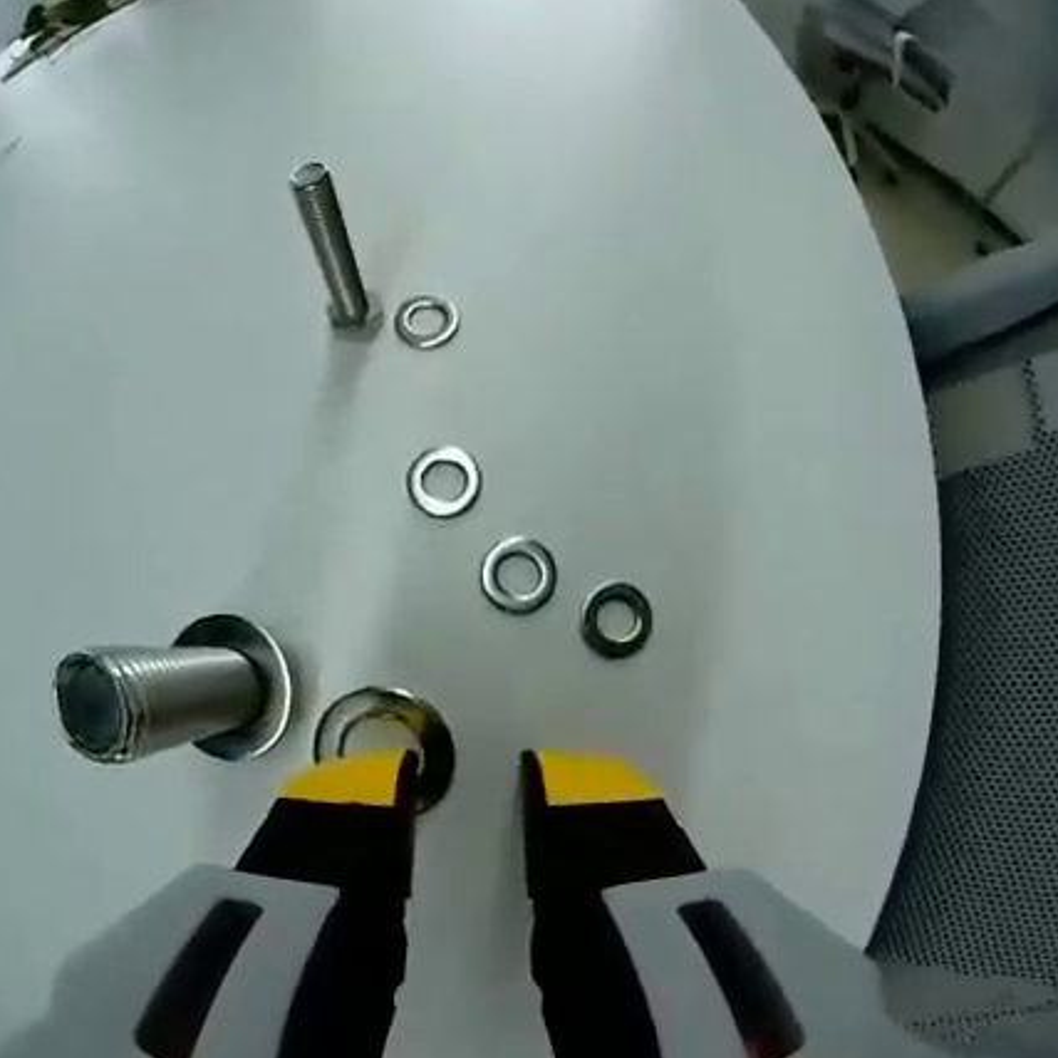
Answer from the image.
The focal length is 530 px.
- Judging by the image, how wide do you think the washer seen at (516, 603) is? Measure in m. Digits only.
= 0.019
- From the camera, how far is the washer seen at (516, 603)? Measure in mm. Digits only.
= 132
